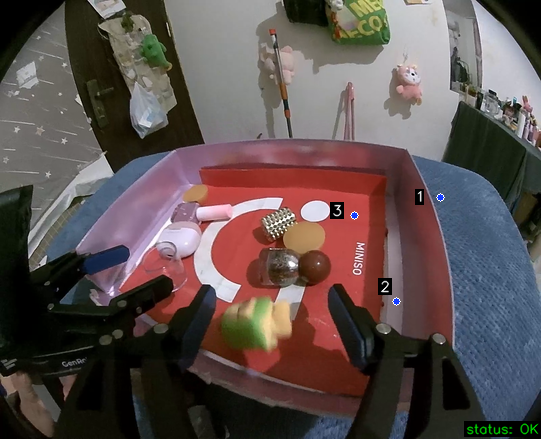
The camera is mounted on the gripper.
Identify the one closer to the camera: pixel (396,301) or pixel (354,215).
pixel (396,301)
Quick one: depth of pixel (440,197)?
0.210 m
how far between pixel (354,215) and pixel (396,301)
0.101 m
